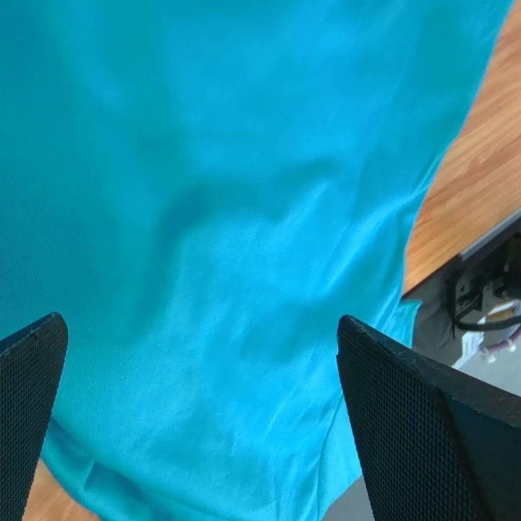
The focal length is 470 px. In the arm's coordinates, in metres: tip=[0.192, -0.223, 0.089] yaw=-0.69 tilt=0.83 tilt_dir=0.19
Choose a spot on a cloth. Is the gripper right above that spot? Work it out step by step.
Cloth: at (142, 167)
Where the gripper would land: (98, 266)
Gap right in the picture ≈ 0.023 m
Gap up in the picture ≈ 0.044 m
Picture right, in the arm's axes = (cos(yaw), sin(yaw)) = (cos(-0.69), sin(-0.69)) = (0.771, -0.637)
Picture up, in the arm's axes = (-sin(yaw), cos(yaw)) = (0.637, 0.771)
Move = gap right · picture right + gap up · picture up = 0.023 · (0.771, -0.637) + 0.044 · (0.637, 0.771) = (0.046, 0.019) m
Goal = tip + move = (0.192, -0.223) + (0.046, 0.019) = (0.238, -0.204) m
Distance to move = √(0.046² + 0.019²) = 0.050 m
Lined up (within 0.02 m)? 0.050 ≥ 0.02, so no
